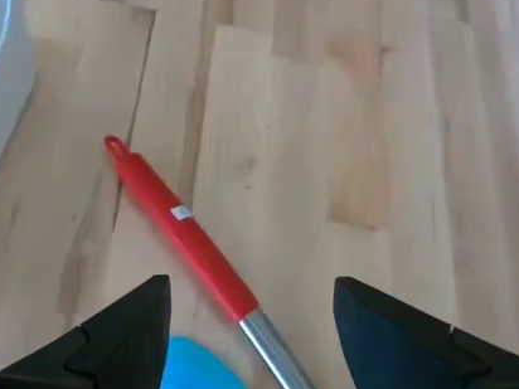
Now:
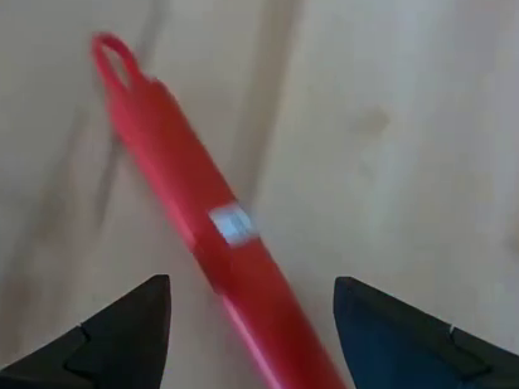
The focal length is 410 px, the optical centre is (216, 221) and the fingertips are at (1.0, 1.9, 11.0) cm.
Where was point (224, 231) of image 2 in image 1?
[178, 216]
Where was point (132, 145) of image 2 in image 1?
[128, 185]
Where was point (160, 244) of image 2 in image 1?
[148, 236]
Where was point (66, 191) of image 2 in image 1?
[94, 213]
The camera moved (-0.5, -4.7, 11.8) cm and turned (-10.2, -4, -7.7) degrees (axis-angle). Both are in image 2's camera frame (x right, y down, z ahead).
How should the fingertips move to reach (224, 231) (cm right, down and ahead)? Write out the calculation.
Same point in image 1: (178, 216)
Lens distortion: small
With the camera's turn undone = (178, 216) rotated by (10.2, 4, 7.7) degrees = (212, 139)
Shift in y = 139 − 231 = -92 px
Pixels from centre = 139 − 221 = -82 px
Depth = (focal length × move down − pixels from centre × move ahead) ÷ shift = (410 × (-4.7) − (-82) × 11.8) ÷ (-92) = (-1927 − (-967.6)) ÷ (-92) = -959.4 ÷ (-92) = 10.4 cm
Right of the camera = (x − centre x) × depth ÷ focal length = (224 − 216) × 10.4 ÷ 410 = 0.2 cm
Down from the camera = (y − centre y) × depth ÷ focal length = (231 − 221) × 10.4 ÷ 410 = 0.3 cm
Offset = (right, down, depth) − fingertips = (0.2, 0.3, 10.4) − (1.0, 1.9, 11.0) = (-0.8, -1.6, -0.6) cm
Would the fingertips close on that exact spot? maybe
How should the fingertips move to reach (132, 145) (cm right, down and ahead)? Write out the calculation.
Same point in image 1: (128, 185)
Lens distortion: small
With the camera's turn undone = (128, 185) rotated by (10.2, 4, 7.7) degrees = (166, 101)
Shift in y = 101 − 145 = -44 px
Pixels from centre = 101 − 221 = -120 px
Depth = (focal length × move down − pixels from centre × move ahead) ÷ shift = (410 × (-4.7) − (-120) × 11.8) ÷ (-44) = (-1927 − (-1416)) ÷ (-44) = -511 ÷ (-44) = 11.6 cm
Right of the camera = (x − centre x) × depth ÷ focal length = (132 − 216) × 11.6 ÷ 410 = -2.4 cm
Down from the camera = (y − centre y) × depth ÷ focal length = (145 − 221) × 11.6 ÷ 410 = -2.2 cm
Offset = (right, down, depth) − fingertips = (-2.4, -2.2, 11.6) − (1.0, 1.9, 11.0) = (-3.4, -4.1, 0.6) cm
Would the fingertips close on that exact spot? no
